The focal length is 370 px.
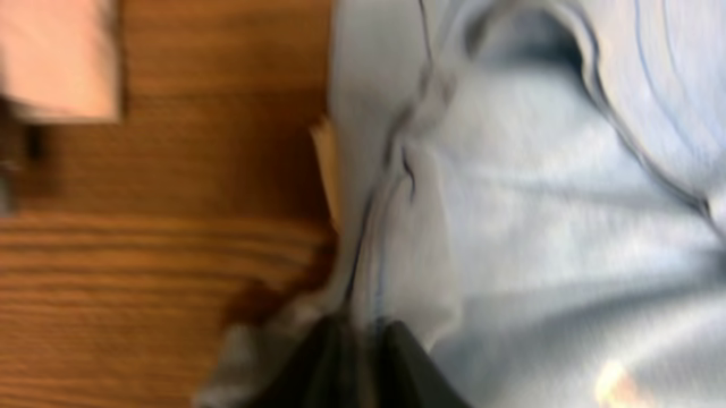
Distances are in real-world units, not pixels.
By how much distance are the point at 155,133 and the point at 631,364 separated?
0.566ft

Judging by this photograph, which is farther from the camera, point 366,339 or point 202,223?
point 202,223

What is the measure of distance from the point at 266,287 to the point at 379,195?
5.1 cm

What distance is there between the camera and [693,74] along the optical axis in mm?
100

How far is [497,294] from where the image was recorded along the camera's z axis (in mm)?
121

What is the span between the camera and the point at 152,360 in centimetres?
13.6

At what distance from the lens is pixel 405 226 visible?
0.376ft

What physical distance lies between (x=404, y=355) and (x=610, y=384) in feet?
0.320

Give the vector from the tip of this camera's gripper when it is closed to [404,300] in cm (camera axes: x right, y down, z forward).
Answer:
(1.4, -0.3, 2.4)

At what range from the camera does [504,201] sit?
0.372 feet

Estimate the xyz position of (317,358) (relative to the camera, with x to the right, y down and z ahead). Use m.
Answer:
(-0.009, 0.028, 0.067)

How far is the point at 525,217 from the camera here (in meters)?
0.114

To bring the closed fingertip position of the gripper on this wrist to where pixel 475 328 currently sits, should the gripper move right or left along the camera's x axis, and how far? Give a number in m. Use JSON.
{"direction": "right", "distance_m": 0.038}

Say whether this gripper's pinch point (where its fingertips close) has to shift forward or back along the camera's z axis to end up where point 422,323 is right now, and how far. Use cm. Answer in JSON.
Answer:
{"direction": "forward", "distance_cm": 2.7}

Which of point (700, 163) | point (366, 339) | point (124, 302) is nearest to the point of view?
point (366, 339)

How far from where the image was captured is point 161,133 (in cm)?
11.6

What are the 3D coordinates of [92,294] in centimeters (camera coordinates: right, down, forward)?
(-9.8, 3.2, 13.1)

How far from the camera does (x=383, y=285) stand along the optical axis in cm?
11.7

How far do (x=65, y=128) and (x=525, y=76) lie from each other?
14.4 cm

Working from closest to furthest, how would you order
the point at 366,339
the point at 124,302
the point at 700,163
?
the point at 366,339 → the point at 700,163 → the point at 124,302

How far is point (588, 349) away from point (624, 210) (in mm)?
48

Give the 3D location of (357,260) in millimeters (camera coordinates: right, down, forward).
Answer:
(-2, 18, 118)

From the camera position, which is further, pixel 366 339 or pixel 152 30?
pixel 152 30

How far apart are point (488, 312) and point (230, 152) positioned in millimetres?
99

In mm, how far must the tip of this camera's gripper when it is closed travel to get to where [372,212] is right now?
37

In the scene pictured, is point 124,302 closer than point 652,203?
No

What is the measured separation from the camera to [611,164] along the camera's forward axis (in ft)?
0.355
